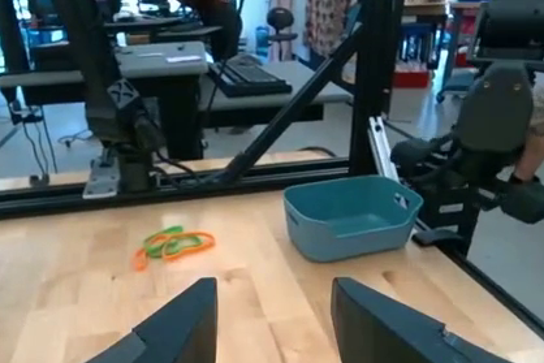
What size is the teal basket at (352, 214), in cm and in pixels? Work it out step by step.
True size ~ 15.9 cm
Edges: (288, 228), (421, 205)
Size in the image = sqrt((421 - 288)**2 + (228 - 205)**2) = 135 px
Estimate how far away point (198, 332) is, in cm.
7.7
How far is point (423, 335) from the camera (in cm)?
7.3
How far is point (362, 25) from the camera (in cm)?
58.1
